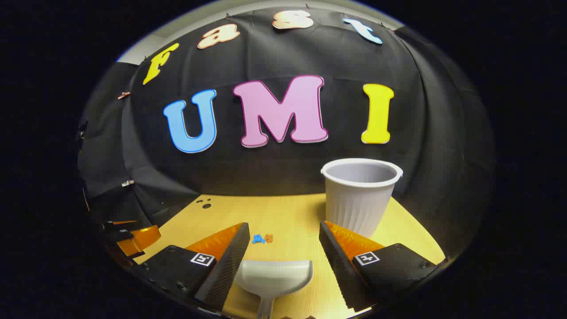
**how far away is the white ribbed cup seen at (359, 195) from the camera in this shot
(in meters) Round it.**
0.28m

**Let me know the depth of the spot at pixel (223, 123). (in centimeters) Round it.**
53cm

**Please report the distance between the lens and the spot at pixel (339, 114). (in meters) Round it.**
0.50m

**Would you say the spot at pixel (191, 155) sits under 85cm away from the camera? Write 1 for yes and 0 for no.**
1

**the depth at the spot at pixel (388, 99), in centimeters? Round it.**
44cm

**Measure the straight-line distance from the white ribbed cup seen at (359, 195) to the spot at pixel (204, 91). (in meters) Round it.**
0.68m

